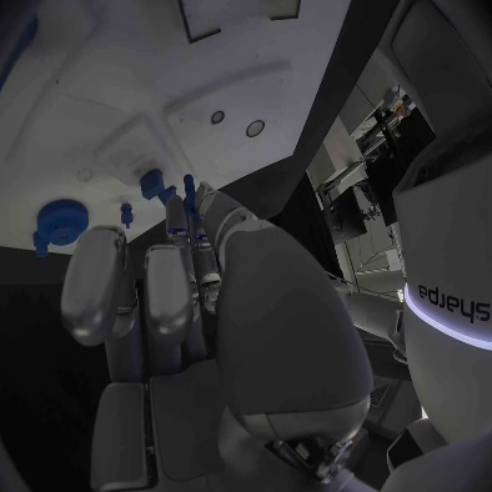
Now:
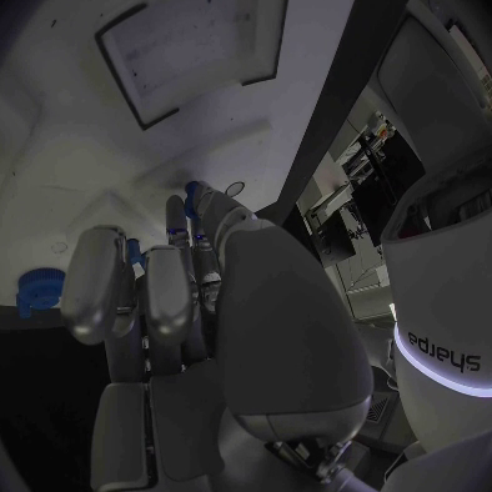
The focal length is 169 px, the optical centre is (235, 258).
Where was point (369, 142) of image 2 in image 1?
[384, 119]
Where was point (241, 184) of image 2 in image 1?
[262, 123]
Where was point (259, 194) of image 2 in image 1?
[278, 137]
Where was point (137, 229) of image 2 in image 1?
[163, 157]
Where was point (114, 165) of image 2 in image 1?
[151, 84]
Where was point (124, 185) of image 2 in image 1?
[157, 107]
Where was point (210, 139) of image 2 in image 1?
[238, 72]
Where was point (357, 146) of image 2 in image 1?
[373, 121]
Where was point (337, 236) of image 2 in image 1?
[349, 213]
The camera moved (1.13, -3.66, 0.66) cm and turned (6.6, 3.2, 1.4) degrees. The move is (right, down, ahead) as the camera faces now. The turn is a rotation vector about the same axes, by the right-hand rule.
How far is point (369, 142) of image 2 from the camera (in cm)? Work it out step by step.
Same point in image 1: (384, 119)
Lens distortion: too large to triangulate
Depth ≈ 72.6 cm
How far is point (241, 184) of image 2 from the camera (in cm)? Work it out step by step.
Same point in image 1: (262, 123)
Lens distortion: too large to triangulate
Depth ≈ 16.6 cm
